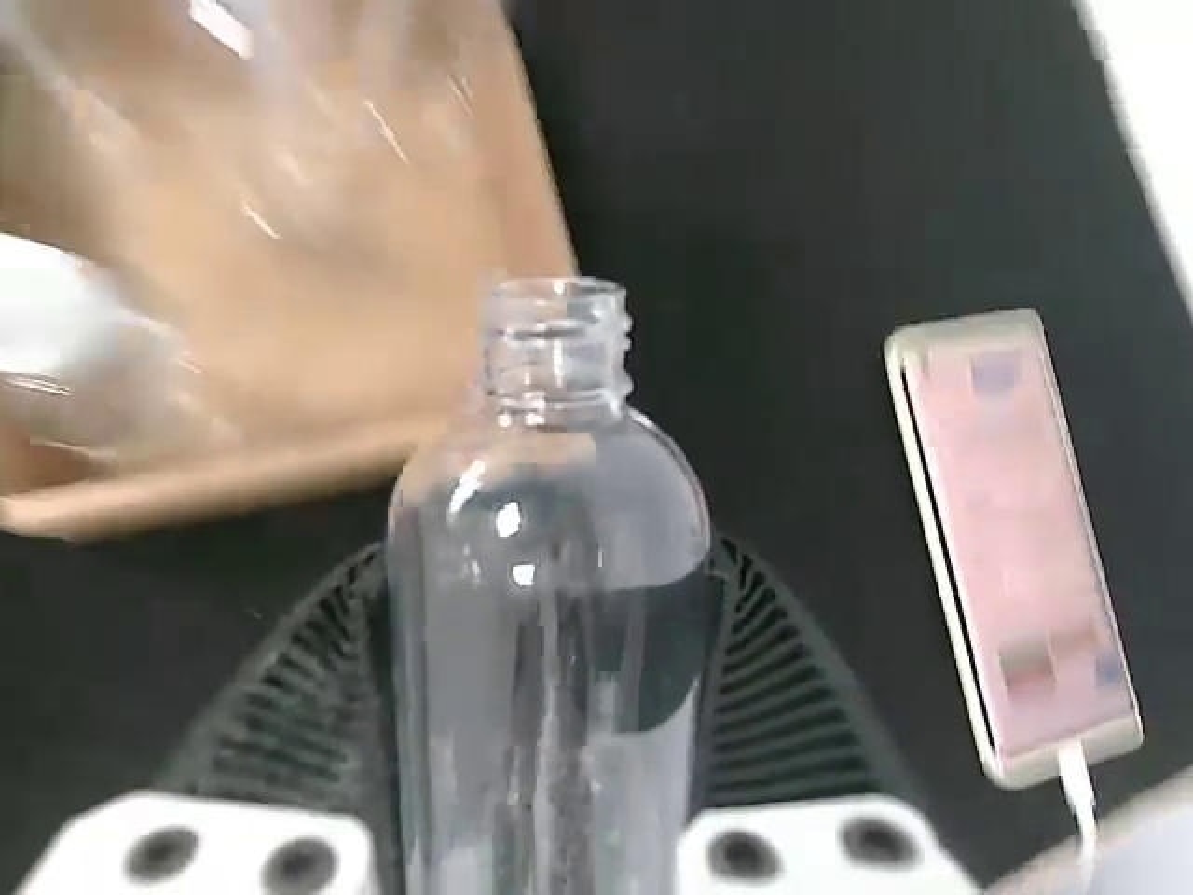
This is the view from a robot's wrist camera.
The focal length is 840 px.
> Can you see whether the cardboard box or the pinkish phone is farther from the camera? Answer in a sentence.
It's the pinkish phone.
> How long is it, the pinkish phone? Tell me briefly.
167 millimeters, roughly.
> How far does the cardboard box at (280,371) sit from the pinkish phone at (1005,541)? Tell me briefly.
Close to 273 millimeters.
